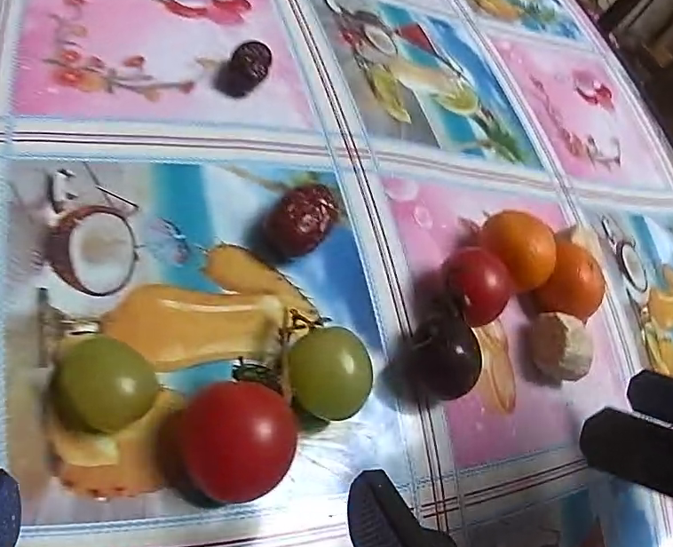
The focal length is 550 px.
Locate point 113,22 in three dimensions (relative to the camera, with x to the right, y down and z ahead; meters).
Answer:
(-0.092, -0.116, 0.213)

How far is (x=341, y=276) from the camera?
19.7 centimetres

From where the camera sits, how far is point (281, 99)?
0.23 metres

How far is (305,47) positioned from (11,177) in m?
0.16

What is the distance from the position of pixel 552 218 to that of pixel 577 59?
0.20m

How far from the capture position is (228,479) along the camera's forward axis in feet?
0.41

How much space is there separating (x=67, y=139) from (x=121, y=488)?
12.2cm

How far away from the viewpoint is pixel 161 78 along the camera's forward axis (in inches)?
8.16

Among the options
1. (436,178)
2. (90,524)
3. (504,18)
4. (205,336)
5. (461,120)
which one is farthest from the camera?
(504,18)

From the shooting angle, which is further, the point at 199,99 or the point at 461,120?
the point at 461,120

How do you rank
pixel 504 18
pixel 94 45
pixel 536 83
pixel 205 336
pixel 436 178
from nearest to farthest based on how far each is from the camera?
pixel 205 336 < pixel 94 45 < pixel 436 178 < pixel 536 83 < pixel 504 18

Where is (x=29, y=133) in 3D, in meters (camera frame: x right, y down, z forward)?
(-0.105, -0.053, 0.168)

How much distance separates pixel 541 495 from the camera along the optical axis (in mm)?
195

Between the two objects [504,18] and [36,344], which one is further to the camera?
[504,18]

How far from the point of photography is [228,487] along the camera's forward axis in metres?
0.13

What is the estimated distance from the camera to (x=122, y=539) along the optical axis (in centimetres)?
12.5

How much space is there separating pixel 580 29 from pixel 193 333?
1.445 feet

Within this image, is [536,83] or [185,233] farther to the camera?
[536,83]

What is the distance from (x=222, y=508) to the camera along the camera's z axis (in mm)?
142

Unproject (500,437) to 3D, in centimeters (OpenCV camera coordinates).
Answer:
(6.5, 5.9, 19.7)

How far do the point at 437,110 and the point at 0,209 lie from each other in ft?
0.70

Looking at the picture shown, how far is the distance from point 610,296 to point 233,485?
23.4 cm

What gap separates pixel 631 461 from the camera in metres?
0.13
